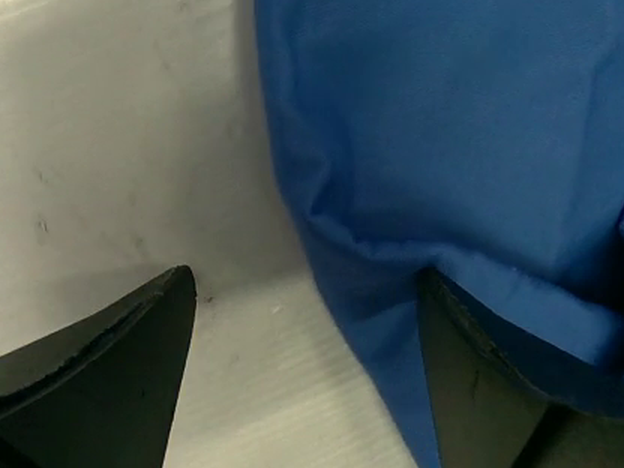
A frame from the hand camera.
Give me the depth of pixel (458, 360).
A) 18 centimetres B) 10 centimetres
B
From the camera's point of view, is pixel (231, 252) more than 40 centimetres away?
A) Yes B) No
B
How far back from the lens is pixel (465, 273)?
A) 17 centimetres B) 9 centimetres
A
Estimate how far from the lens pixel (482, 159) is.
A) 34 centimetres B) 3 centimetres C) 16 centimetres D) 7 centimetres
C
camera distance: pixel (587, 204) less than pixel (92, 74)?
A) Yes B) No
B
